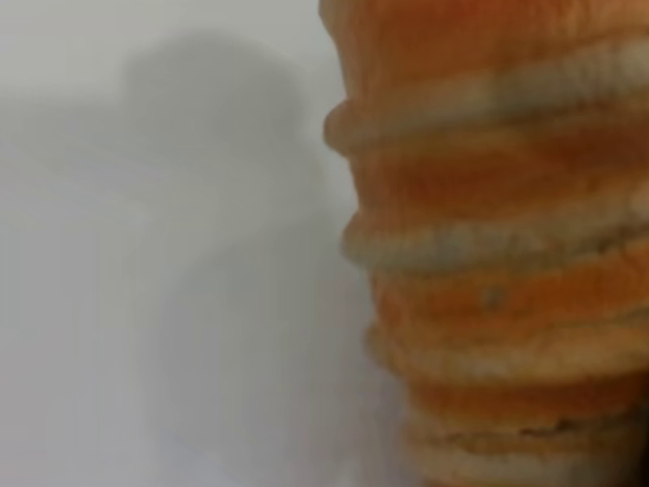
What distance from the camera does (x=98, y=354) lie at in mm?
256

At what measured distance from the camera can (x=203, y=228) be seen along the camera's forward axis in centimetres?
26.3

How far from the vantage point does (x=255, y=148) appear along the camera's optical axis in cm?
26.6

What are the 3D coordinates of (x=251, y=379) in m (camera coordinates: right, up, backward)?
(-0.020, -0.038, -0.265)

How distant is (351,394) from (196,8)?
11.9 centimetres

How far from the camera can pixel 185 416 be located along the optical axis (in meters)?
0.261

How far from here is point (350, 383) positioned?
0.270 metres

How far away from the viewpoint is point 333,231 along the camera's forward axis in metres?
0.270

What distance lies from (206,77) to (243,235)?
0.151 ft

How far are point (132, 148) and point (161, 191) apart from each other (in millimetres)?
14

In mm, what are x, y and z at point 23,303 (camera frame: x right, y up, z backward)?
(-79, -16, -252)

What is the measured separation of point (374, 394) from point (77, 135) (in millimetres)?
110

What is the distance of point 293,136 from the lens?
0.269m

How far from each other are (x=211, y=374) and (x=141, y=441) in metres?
0.025

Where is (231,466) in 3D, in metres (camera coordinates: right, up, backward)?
(-0.026, -0.062, -0.263)

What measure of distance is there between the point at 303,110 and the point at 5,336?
10.1 cm

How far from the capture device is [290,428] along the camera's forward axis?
0.877 feet

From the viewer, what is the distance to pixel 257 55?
0.878 feet
